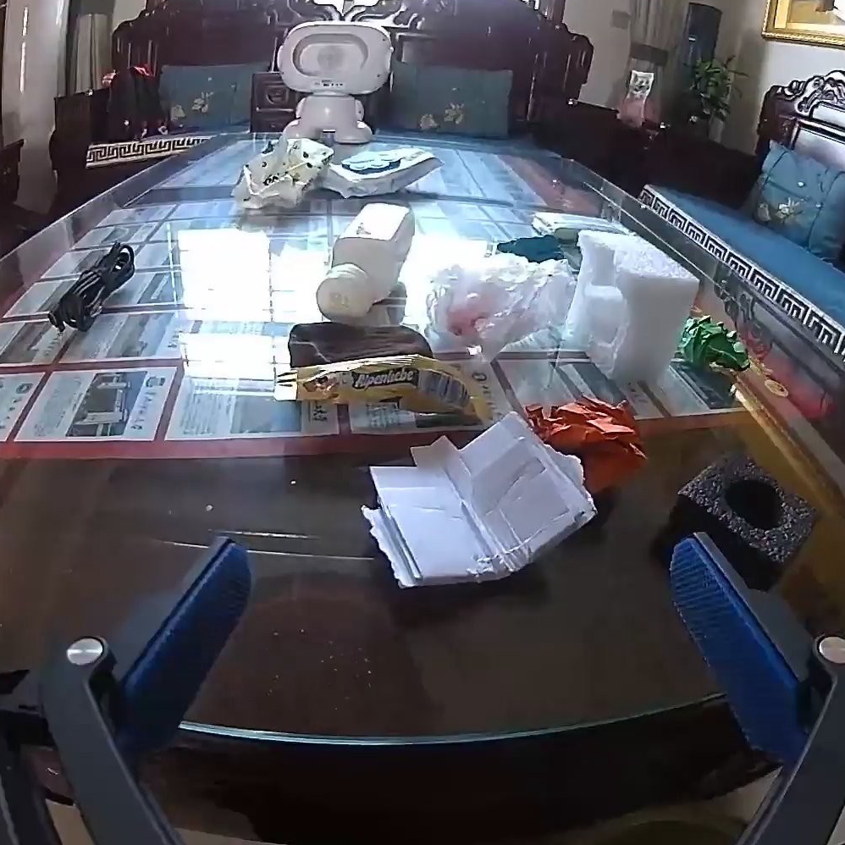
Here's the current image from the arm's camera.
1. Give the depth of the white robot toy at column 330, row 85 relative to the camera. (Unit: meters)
About 0.989 meters.
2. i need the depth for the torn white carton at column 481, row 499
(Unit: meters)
About 0.227 meters.
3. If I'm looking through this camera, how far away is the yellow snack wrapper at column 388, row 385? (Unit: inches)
About 10.5 inches.
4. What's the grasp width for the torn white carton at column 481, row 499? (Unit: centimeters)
About 9.0 centimeters.
